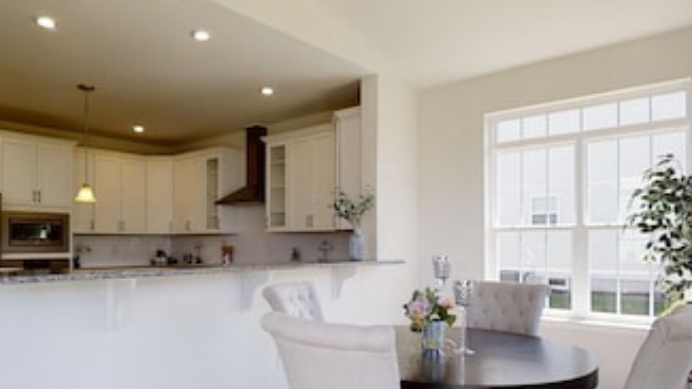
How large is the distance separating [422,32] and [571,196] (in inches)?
70.9

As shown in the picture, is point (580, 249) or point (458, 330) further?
point (580, 249)

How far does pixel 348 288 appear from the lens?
4.20 m

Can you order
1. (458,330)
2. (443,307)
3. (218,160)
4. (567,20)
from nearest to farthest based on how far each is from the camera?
1. (443,307)
2. (458,330)
3. (567,20)
4. (218,160)

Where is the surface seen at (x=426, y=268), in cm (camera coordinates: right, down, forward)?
(75, 73, 499)

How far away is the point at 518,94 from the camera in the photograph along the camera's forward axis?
4.68 m

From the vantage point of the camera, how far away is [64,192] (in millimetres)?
5849

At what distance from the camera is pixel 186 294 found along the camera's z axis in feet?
10.2

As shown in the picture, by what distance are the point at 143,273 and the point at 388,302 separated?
2485 millimetres

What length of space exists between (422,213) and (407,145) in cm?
66

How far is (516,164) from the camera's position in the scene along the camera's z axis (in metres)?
4.75

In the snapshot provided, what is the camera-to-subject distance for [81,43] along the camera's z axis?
3688 mm

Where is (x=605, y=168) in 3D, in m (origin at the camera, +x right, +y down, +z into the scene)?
(2.03, -0.18, 4.28)

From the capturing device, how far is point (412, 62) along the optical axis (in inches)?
182

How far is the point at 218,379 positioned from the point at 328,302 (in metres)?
1.10

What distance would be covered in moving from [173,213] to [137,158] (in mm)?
851

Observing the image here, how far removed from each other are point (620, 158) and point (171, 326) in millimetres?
3548

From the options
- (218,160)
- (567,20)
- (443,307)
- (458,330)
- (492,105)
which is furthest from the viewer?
(218,160)

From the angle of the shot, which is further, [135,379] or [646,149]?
[646,149]

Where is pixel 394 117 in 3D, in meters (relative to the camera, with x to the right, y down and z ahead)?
(0.42, -0.67, 4.82)

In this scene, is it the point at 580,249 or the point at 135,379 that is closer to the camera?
the point at 135,379

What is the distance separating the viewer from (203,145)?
726 cm

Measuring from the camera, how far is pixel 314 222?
514 cm
